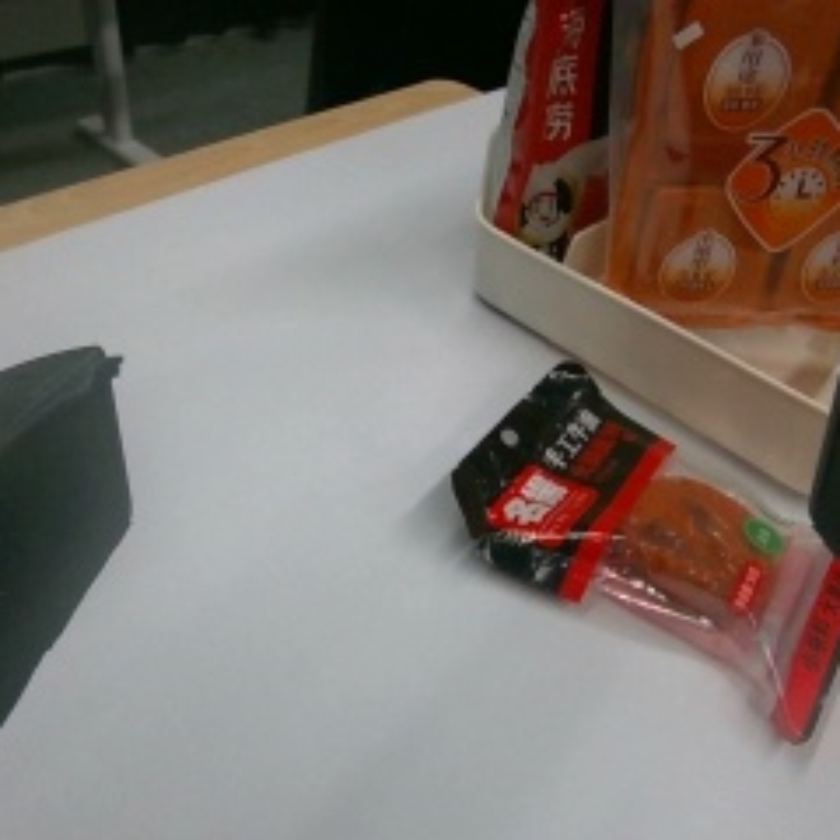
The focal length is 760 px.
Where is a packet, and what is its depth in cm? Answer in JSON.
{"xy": [596, 519], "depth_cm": 28.9}
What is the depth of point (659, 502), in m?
0.300
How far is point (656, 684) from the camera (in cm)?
26.4
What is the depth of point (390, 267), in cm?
43.1
